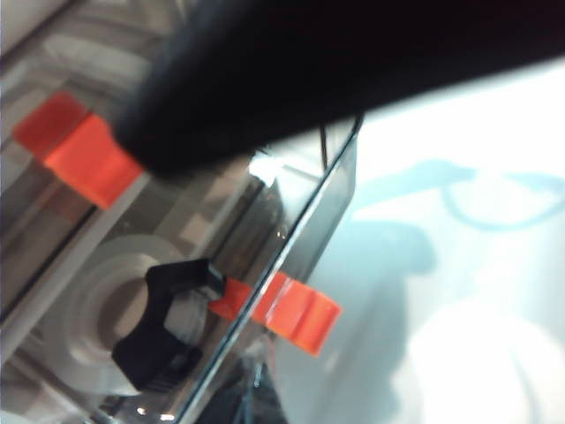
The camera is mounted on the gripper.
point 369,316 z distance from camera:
18.6 cm
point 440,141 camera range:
22.9 cm
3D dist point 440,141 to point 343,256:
9.0 cm
